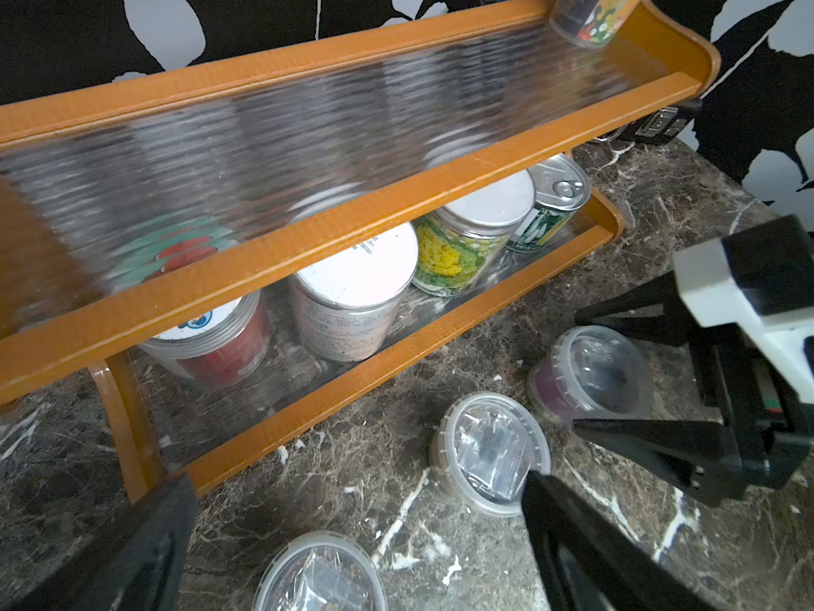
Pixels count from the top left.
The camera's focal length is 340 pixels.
**Which horizontal and vertical shift centers the end effector on the white jar at [346, 294], in mm? No need to be exact. Answer in a sentence.**
Before approaching the white jar at [346, 294], the arm must first move 8 millimetres to the left and 0 millimetres up.

**If the hand keeps moving straight where it points, how far until the fingertips are level with the red jar at [213, 349], in mm? No need to be exact. Answer in a sentence.**
The axial distance from the jaws to the red jar at [213, 349] is 103 millimetres.

**Tell me how much farther the gripper must advance to line up with the white jar at [346, 294]. Report lengths in mm. No need to be exact. Answer in a sentence.**
The forward offset of the white jar at [346, 294] from the gripper's fingertips along the approach axis is 114 millimetres.

